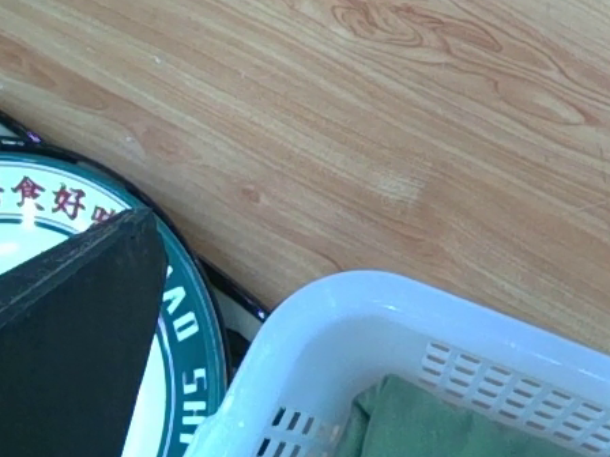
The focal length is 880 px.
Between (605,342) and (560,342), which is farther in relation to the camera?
(605,342)

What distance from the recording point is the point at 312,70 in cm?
41.1

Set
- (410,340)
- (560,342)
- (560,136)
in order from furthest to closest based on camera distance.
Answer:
(560,136), (410,340), (560,342)

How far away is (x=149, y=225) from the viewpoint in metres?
0.151

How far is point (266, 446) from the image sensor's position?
0.285m

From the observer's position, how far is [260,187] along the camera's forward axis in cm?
40.2

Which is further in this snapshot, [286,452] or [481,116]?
[481,116]

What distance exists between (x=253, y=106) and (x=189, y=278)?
3.84 inches

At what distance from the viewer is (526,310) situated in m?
0.374

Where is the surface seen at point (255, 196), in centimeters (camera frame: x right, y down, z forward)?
(-2.1, -1.5, 40.1)

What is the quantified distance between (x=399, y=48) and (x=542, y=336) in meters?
0.186

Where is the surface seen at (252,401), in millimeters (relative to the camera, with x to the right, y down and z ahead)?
(-15, 51, 275)

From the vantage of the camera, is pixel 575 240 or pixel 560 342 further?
pixel 575 240

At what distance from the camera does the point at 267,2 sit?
16.60 inches

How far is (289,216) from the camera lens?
397mm

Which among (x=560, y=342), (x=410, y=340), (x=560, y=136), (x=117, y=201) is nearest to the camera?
(x=560, y=342)

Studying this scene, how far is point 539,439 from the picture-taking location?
30.9 cm

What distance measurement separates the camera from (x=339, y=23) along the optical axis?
41.4cm

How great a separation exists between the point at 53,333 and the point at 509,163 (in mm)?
304

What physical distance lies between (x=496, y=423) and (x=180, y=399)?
4.75 inches

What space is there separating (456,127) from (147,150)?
0.142 meters

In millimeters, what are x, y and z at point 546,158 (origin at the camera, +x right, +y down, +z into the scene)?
(110, -31, 387)

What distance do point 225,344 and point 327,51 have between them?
0.149 metres
